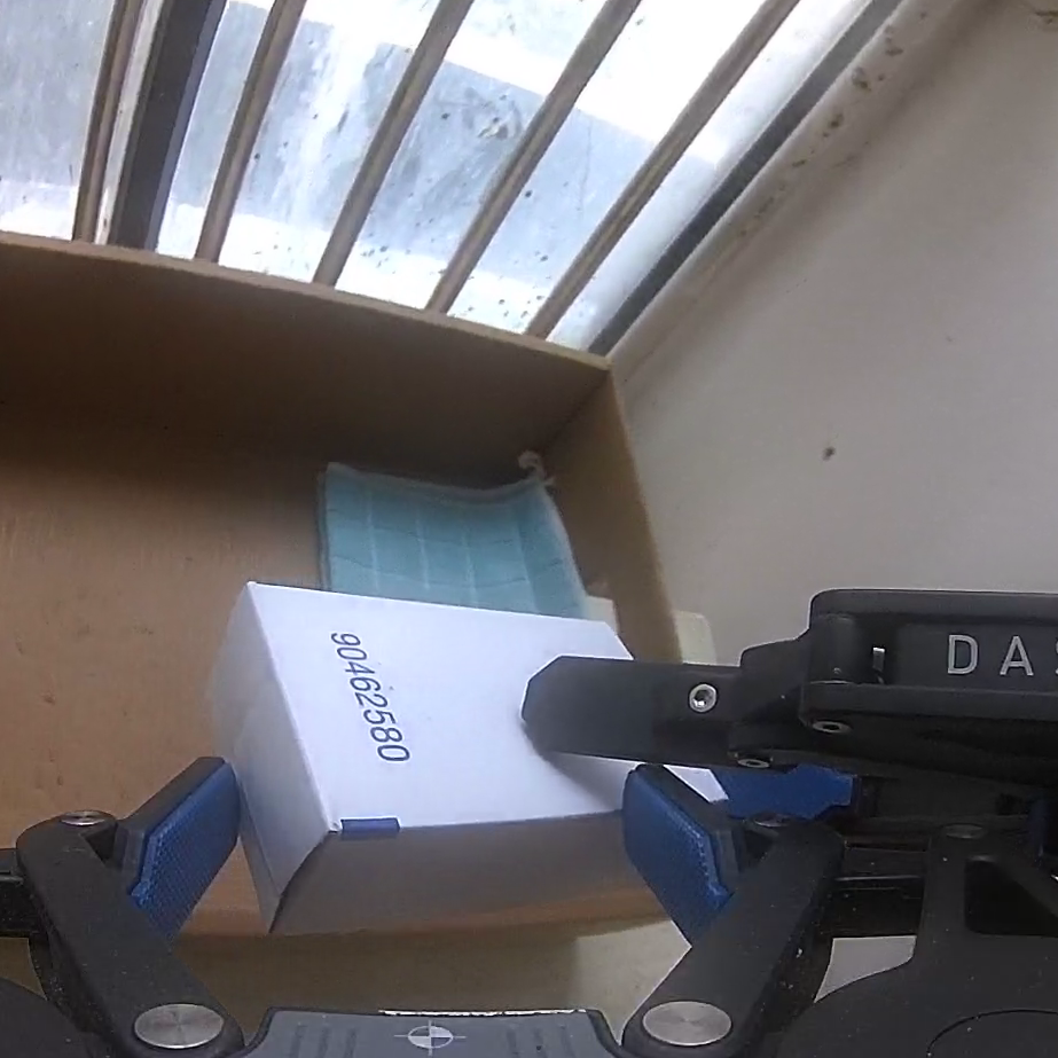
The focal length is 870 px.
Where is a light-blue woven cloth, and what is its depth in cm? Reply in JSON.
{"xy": [396, 537], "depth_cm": 43.2}
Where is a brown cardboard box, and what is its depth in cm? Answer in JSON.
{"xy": [77, 443], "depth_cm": 39.2}
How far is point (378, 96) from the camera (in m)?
0.617
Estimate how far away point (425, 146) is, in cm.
66.7
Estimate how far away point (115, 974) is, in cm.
6.8
